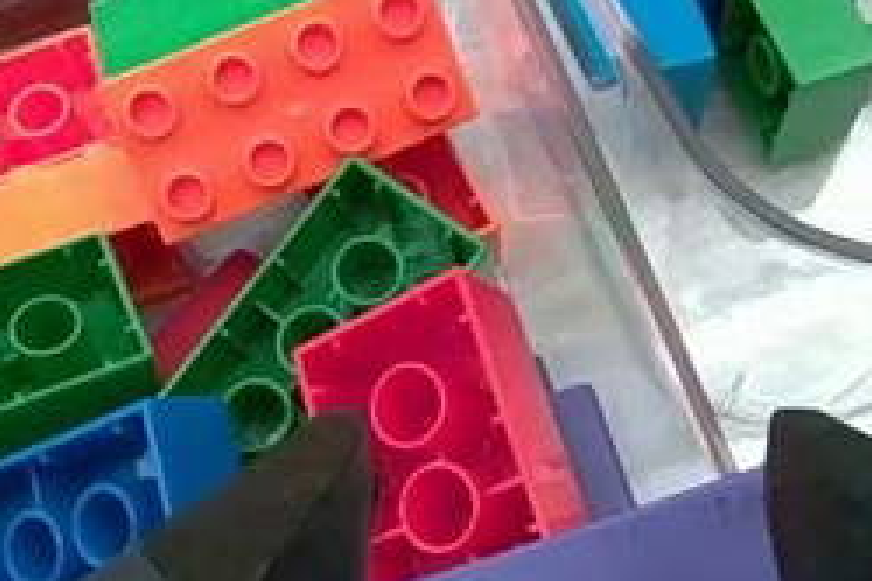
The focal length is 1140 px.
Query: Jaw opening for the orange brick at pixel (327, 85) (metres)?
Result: 0.031 metres
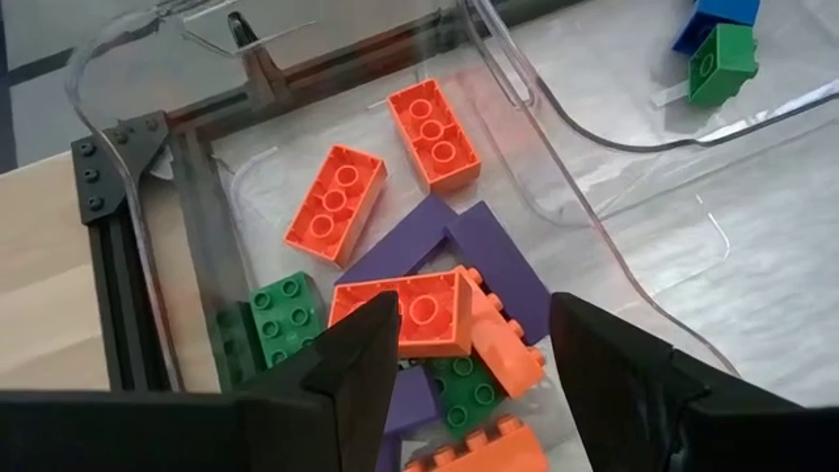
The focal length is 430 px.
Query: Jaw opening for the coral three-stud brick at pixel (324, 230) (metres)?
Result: 0.036 metres
